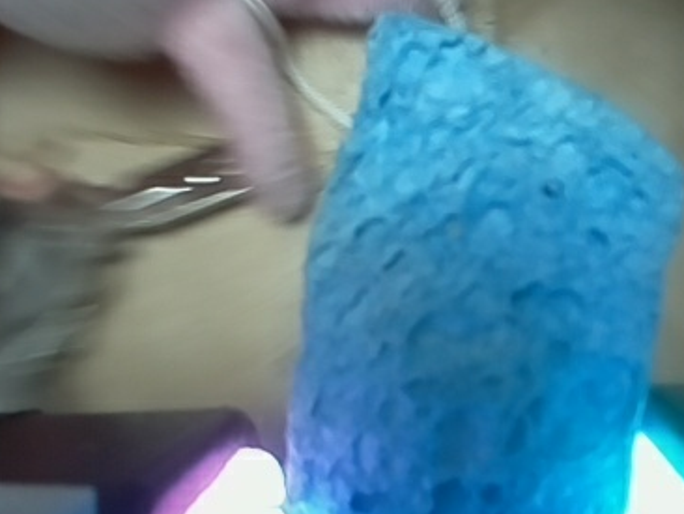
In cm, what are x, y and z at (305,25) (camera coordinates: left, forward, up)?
(0.6, 8.8, 3.3)

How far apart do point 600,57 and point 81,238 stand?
0.081 metres

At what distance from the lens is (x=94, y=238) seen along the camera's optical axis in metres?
0.096

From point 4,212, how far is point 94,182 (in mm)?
14

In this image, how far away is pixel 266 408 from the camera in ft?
0.311

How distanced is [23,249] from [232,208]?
0.106ft

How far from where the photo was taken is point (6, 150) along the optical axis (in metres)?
0.098

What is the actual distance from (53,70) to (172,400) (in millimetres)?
54

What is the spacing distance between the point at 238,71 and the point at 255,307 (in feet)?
0.116

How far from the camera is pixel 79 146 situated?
0.096m

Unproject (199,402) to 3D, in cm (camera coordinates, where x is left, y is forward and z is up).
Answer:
(2.2, 9.6, -2.2)

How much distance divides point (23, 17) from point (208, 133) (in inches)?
1.17

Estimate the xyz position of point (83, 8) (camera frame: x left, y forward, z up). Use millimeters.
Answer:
(29, 69, 28)

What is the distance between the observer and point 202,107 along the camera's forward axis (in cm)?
9.4

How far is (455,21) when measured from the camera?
0.083 m

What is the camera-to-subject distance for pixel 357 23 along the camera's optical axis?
8.8cm

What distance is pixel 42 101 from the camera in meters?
0.097

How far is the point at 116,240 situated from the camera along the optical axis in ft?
0.316
